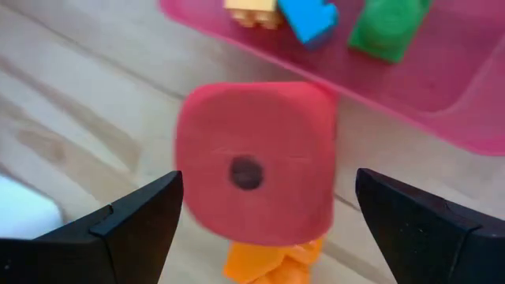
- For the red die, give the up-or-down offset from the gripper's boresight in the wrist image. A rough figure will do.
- 6 millimeters up.
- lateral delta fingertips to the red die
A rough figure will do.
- 9 millimeters left.
